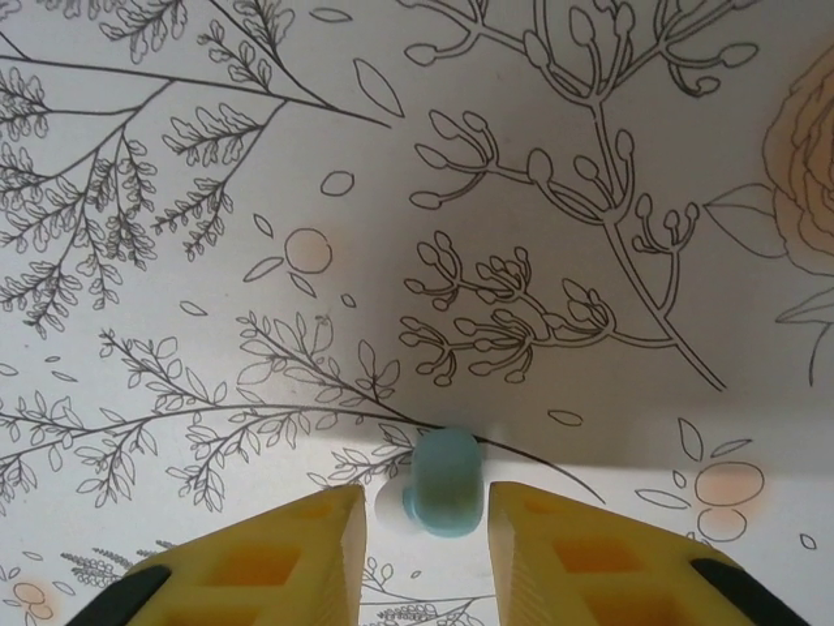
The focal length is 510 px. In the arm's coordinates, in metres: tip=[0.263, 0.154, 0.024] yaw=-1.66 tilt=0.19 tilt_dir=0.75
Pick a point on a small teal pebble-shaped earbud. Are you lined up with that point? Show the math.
Small teal pebble-shaped earbud: pixel (446, 480)
Going straight down, the gripper lands at: (429, 495)
Error right in the image ≈ 0.003 m
Error up in the image ≈ 0.002 m
Image right, in the arm's axes = (cos(yaw), sin(yaw)) = (cos(-1.66), sin(-1.66)) = (-0.089, -0.996)
Image up, in the arm's axes = (-sin(yaw), cos(yaw)) = (0.996, -0.089)
Move = error right · image right + error up · image up = 0.003 · (-0.089, -0.996) + 0.002 · (0.996, -0.089) = (0.002, -0.003) m
Goal = tip + move = (0.263, 0.154) + (0.002, -0.003) = (0.265, 0.151) m
Distance to move = √(0.002² + (-0.003)²) = 0.004 m
Lined up (within 0.02 m)? 0.004 < 0.02, so yes
